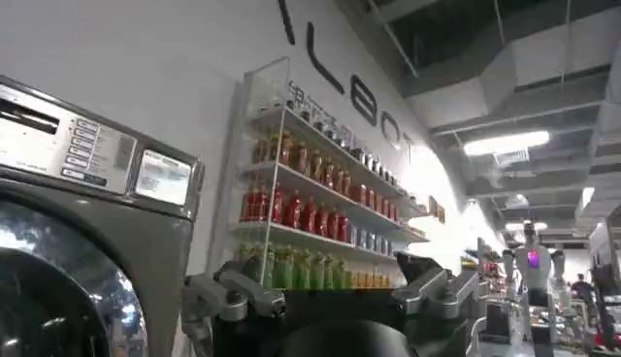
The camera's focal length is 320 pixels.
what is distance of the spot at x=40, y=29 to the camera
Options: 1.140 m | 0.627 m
1.140 m
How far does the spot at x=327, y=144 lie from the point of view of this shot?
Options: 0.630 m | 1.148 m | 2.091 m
2.091 m
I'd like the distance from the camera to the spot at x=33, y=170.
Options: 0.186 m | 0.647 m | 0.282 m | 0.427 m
0.427 m
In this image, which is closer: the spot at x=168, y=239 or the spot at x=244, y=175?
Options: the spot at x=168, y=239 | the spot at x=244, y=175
the spot at x=168, y=239
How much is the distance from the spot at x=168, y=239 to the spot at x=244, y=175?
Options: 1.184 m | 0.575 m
1.184 m
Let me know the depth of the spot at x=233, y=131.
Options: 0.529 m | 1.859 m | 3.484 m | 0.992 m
1.859 m
